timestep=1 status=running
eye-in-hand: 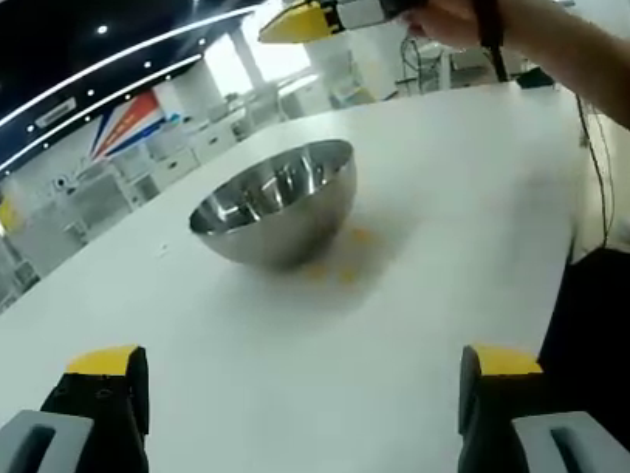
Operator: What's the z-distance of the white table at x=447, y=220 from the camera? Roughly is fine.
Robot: 13 inches.
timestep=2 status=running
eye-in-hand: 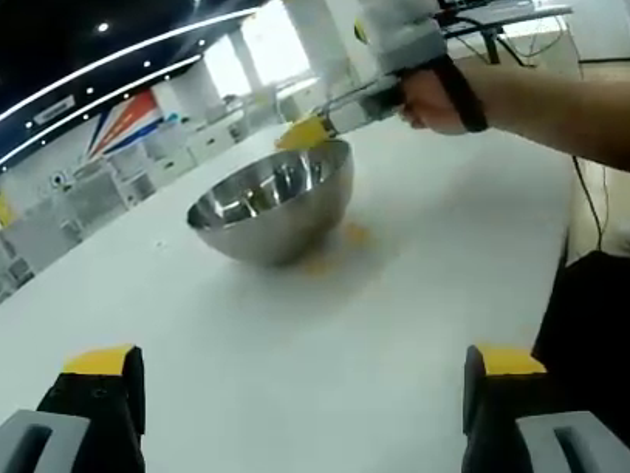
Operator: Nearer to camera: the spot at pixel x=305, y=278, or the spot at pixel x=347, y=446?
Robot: The spot at pixel x=347, y=446.
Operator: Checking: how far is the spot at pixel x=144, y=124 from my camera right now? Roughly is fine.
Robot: 218 inches.
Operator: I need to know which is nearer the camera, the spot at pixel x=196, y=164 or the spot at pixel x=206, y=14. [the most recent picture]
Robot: The spot at pixel x=196, y=164.
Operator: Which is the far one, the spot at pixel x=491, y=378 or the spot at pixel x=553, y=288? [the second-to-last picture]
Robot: The spot at pixel x=553, y=288.
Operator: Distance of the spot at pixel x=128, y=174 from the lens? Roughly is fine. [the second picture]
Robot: 85 inches.
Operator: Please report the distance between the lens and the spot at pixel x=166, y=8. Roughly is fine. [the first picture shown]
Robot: 136 inches.
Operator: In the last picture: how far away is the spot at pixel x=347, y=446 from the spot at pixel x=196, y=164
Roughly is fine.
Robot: 102 inches.
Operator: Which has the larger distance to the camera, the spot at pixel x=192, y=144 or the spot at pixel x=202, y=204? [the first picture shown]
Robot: The spot at pixel x=192, y=144.
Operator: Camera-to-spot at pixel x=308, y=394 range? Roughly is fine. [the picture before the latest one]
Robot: 9 inches.
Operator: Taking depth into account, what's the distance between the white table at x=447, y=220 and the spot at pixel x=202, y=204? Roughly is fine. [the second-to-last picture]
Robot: 11 inches.
